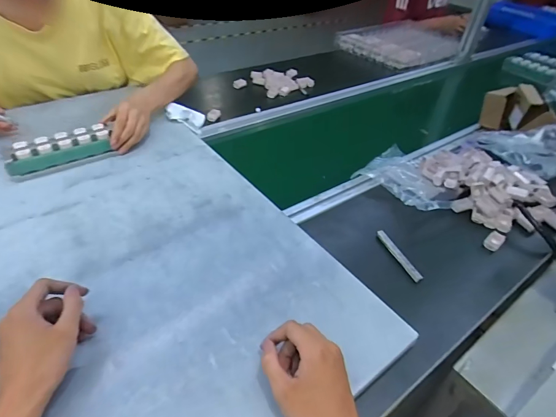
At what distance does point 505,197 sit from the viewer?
2.186ft

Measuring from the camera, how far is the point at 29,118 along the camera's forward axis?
786 millimetres

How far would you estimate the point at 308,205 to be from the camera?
26.75 inches

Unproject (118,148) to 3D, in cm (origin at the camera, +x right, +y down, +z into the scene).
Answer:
(-31.2, -11.8, 68.9)

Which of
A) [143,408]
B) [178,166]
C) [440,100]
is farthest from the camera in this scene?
[440,100]

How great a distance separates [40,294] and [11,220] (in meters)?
0.243

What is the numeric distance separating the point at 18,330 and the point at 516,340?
799mm

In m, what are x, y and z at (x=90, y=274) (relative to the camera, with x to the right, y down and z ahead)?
(-0.260, 0.092, 0.490)

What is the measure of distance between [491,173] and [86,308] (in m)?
0.723

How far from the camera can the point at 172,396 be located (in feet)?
1.231

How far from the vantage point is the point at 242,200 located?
62.0cm

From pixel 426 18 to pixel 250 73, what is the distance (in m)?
1.164

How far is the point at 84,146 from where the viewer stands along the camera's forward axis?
0.669 meters

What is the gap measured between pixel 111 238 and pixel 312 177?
0.652 m

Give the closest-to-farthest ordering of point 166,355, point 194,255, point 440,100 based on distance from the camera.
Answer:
point 166,355, point 194,255, point 440,100

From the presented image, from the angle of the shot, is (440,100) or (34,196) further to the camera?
(440,100)

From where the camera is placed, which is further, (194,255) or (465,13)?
(465,13)

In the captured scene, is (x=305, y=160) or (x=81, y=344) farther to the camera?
(x=305, y=160)

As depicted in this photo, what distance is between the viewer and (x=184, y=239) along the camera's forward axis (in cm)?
54.9

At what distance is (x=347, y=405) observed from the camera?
1.126 feet

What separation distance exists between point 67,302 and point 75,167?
0.354 meters

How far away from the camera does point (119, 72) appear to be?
938 millimetres

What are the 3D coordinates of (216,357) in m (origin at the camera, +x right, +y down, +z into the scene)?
(-0.072, 0.175, 0.415)
